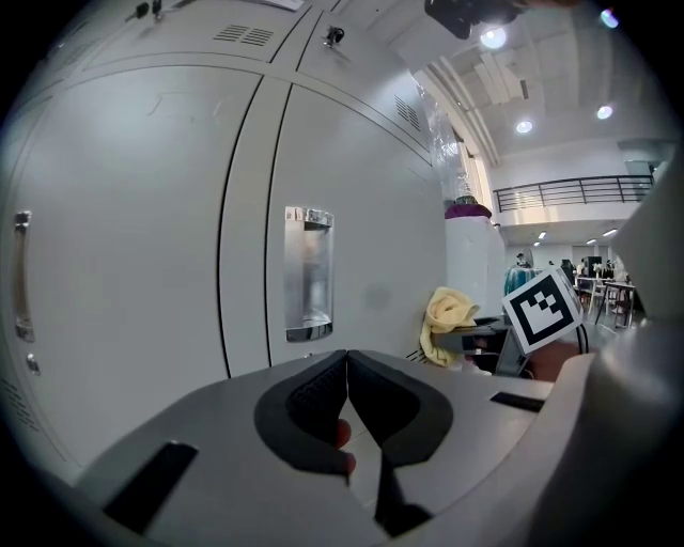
Depth estimate for the point at column 329, row 140, please. In mm, please.
130 mm
Which is nearer to us in this shot, the point at column 441, row 166 or the point at column 230, row 163?
The point at column 230, row 163
What is the distance between the point at column 271, row 314 and the point at column 332, row 359, measured point to point (mm)?
53 mm
